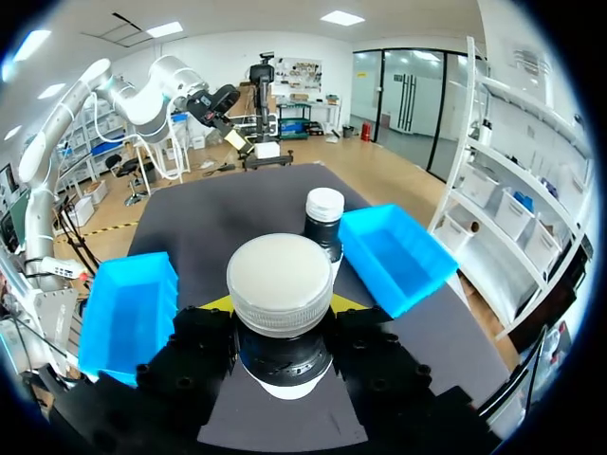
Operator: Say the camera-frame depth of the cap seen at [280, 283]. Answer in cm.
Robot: That's 7.3 centimetres.
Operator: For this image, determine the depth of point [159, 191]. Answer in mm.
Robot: About 608 millimetres from the camera.
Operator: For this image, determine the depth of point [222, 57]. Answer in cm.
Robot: 283.8 centimetres.
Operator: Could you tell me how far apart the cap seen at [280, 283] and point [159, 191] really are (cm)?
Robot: It comes to 72.8 centimetres.
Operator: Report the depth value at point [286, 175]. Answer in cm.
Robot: Depth: 70.6 centimetres.
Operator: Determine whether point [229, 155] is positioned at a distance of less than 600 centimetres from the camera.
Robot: yes
